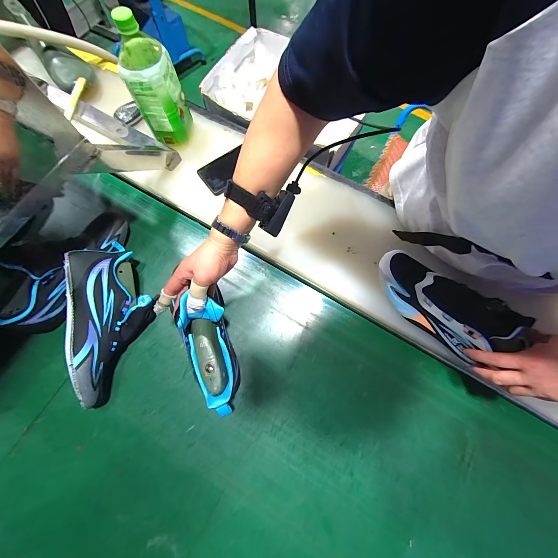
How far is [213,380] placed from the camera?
392 millimetres

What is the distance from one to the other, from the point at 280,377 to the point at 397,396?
0.22 metres

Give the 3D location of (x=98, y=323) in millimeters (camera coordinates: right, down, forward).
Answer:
(-308, 76, 449)

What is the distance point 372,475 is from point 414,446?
92 mm

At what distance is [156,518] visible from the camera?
0.43m

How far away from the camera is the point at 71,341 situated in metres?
0.43

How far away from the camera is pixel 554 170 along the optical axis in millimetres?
158

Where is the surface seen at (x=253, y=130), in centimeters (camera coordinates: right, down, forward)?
(-3.0, -17.8, 30.8)

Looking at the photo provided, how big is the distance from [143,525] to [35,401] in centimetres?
29.9

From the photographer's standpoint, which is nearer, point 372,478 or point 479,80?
point 479,80

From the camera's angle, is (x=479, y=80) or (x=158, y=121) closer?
(x=479, y=80)

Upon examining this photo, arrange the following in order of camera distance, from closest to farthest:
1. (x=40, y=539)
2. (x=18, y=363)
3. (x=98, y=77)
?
1. (x=40, y=539)
2. (x=18, y=363)
3. (x=98, y=77)

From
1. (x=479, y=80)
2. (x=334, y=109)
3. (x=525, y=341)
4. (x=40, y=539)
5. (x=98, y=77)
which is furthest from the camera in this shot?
(x=98, y=77)

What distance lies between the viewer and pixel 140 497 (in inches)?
17.27

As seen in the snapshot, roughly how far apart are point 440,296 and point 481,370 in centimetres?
12.7

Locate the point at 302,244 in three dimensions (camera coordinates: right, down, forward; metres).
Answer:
(0.048, -0.070, 0.518)

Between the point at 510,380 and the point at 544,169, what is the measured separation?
13.09 inches

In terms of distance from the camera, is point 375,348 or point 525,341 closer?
point 525,341

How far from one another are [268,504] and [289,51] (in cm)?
62.4

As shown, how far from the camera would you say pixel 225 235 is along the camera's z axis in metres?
0.36

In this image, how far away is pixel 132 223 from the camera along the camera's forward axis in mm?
589

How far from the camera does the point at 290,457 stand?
451 mm

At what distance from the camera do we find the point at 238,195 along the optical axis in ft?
1.11
